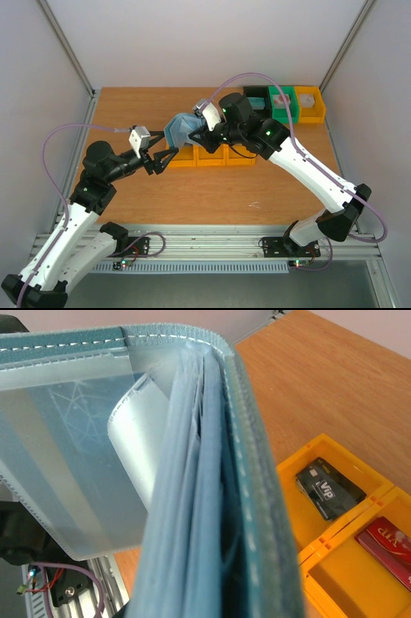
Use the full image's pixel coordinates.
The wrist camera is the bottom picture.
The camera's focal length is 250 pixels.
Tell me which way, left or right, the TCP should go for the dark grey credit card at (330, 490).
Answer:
Right.
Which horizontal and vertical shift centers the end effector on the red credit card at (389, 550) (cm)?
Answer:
Right 25.4 cm and down 18.9 cm.
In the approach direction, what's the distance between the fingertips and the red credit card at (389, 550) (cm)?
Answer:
Approximately 18.9 cm.
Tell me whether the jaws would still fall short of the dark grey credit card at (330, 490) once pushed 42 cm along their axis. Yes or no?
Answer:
No.
